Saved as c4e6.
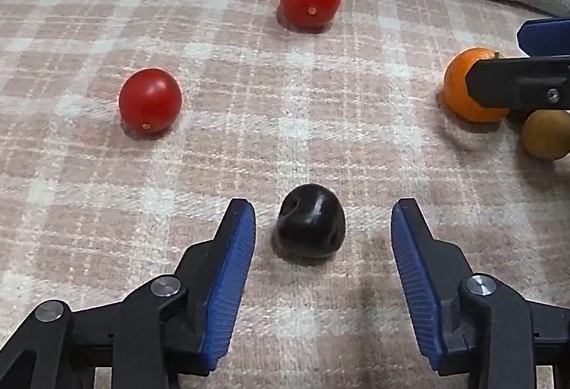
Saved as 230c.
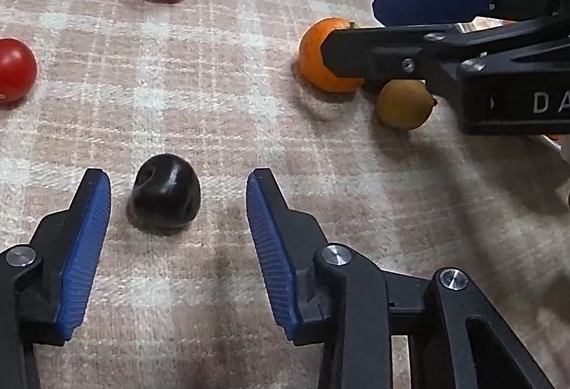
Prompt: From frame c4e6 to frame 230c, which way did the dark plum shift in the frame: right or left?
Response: Left.

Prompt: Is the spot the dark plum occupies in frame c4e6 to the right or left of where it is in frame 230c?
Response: Right.

